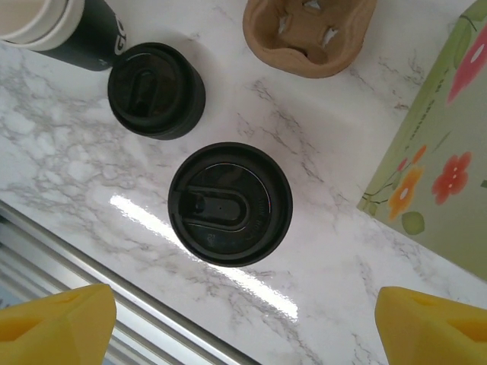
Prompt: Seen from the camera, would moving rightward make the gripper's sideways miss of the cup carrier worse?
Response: no

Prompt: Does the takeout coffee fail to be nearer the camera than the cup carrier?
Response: no

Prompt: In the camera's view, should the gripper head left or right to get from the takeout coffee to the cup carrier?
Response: right

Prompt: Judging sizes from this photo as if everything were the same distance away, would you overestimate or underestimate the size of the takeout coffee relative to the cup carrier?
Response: overestimate

